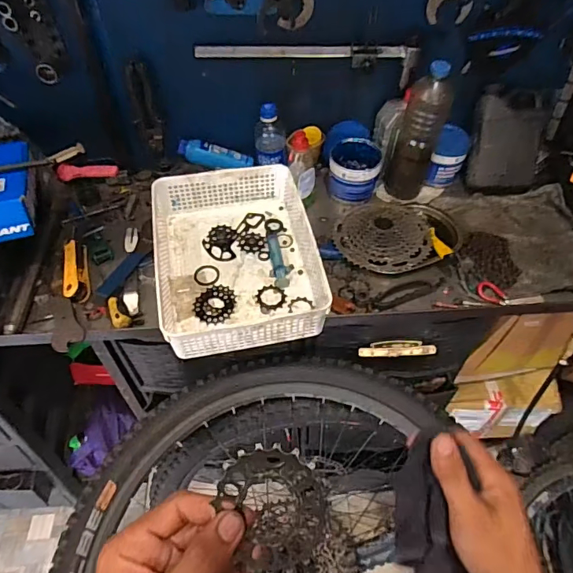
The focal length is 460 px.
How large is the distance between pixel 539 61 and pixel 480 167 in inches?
7.96

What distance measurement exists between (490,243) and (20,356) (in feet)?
3.335

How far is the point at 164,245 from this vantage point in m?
0.809

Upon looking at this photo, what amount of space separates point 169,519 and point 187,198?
0.642 metres

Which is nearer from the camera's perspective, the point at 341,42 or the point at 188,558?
the point at 188,558

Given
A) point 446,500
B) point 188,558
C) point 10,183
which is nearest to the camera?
point 188,558

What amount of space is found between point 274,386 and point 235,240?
27.0cm

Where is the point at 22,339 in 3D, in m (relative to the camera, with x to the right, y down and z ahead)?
(-0.420, 0.085, 0.734)

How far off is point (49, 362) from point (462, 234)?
41.52 inches

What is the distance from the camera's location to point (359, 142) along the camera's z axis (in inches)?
36.44

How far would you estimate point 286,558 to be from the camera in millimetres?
624

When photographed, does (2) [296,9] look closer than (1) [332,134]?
Yes

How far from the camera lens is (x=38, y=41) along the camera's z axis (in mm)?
766

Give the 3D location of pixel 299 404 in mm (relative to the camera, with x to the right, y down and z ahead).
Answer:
(24, 216, 839)

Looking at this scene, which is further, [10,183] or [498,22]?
[498,22]

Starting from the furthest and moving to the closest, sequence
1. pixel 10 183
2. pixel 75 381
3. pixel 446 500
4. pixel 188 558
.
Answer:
pixel 75 381
pixel 10 183
pixel 446 500
pixel 188 558

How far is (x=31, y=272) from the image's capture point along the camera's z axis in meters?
0.794

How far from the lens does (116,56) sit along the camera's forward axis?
81.3cm

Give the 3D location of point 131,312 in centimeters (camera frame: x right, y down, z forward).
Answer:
(-25.7, 4.2, 76.0)

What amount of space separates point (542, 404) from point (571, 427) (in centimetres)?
13.1

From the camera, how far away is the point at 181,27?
2.492ft

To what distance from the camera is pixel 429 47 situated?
2.672 ft

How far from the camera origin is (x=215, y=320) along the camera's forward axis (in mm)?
725
